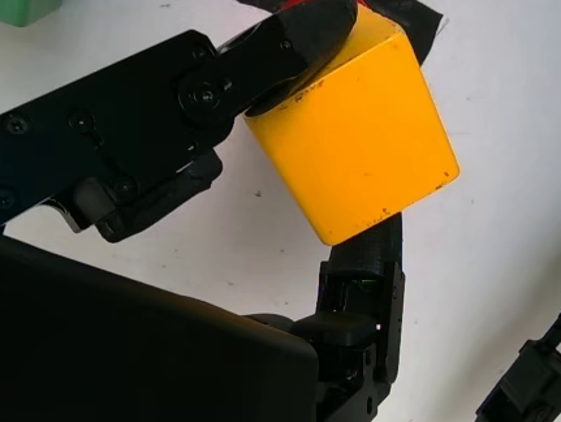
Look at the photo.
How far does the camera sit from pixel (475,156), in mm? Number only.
265
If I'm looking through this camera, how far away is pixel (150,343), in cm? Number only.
6.4
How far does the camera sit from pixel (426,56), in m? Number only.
0.234
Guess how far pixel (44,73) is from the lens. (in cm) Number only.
21.3
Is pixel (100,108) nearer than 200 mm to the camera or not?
Yes.
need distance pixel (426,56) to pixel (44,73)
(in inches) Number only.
6.6
